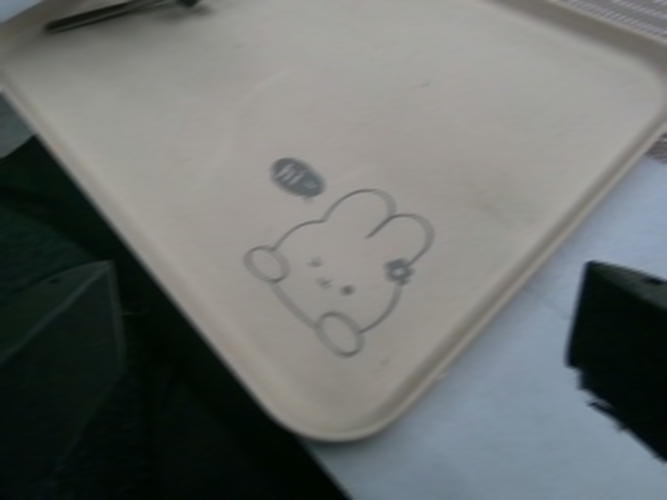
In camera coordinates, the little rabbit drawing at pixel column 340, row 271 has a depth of 20.1 centimeters.
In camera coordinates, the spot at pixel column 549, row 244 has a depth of 19.6 centimeters.
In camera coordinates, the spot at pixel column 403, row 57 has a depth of 27.0 centimeters.
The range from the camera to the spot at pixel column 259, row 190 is 22.8 centimeters.
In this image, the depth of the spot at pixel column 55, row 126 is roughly 26.6 centimeters.
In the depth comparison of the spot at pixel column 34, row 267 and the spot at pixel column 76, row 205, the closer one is the spot at pixel column 34, row 267.
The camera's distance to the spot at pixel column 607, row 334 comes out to 8.9 centimeters.
